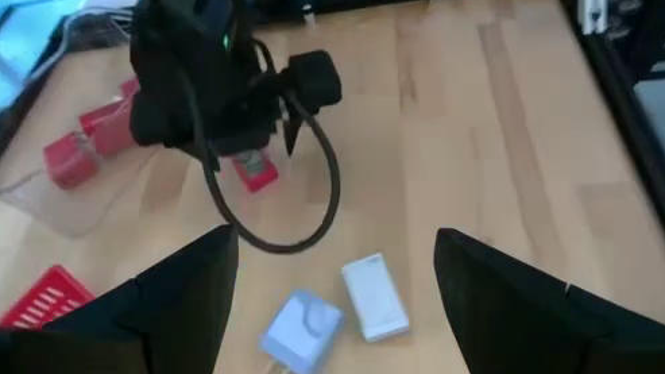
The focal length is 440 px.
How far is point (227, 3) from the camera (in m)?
0.273
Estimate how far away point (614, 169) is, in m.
0.373
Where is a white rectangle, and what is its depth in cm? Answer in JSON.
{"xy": [374, 296], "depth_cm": 34.2}
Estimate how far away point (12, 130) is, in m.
0.606
